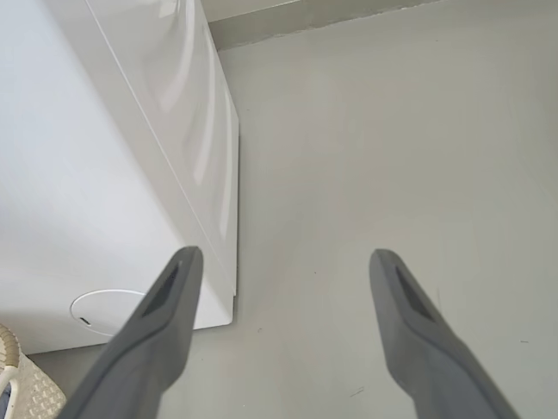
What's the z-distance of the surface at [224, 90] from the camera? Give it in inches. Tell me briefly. Depth: 25.8 inches.
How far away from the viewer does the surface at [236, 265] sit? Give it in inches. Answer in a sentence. Its depth is about 21.2 inches.
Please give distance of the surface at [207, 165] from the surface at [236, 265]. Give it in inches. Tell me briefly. About 5.3 inches, straight-line.
